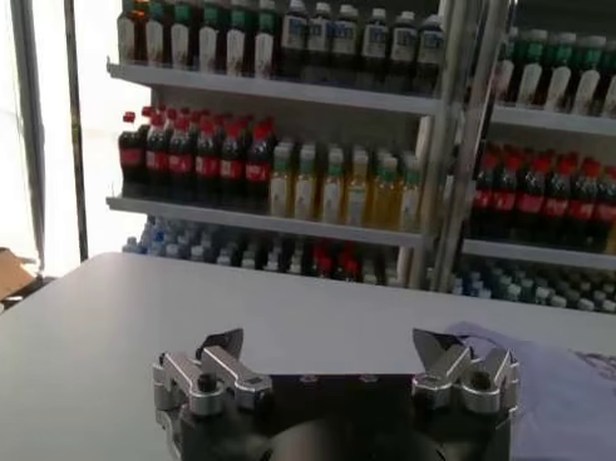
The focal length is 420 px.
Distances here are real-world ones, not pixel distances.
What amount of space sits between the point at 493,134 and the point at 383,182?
52.9 centimetres

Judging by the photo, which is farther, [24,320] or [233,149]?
[233,149]

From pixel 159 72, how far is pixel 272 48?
0.304 metres

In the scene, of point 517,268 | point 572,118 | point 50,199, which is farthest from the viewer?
point 50,199

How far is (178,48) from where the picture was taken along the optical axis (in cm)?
109.1

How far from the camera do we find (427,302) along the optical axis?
60.6 centimetres

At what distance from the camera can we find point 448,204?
1022 mm

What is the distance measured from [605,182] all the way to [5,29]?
2242 millimetres

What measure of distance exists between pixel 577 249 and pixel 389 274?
52.5 cm

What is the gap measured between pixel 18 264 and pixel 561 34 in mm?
2283

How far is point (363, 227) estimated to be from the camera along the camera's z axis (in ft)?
3.808

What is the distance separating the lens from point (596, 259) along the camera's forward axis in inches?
44.76

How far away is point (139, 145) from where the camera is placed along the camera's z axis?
114.3 cm

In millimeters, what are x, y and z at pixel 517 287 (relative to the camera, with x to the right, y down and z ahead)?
(606, 165, 1193)

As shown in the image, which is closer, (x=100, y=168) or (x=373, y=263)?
(x=373, y=263)

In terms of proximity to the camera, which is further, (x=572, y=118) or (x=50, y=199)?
(x=50, y=199)

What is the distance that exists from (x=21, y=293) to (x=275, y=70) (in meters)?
1.714

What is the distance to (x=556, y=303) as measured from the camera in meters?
1.188

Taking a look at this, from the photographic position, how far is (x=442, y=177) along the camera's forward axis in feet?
3.451

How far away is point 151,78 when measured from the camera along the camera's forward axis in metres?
1.099

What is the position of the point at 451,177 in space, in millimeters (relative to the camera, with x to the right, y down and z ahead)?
(349, -130, 1013)

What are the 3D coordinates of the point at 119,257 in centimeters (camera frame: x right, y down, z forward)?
(-29.2, 4.2, 63.8)

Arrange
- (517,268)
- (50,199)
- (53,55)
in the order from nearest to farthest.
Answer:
(517,268), (53,55), (50,199)
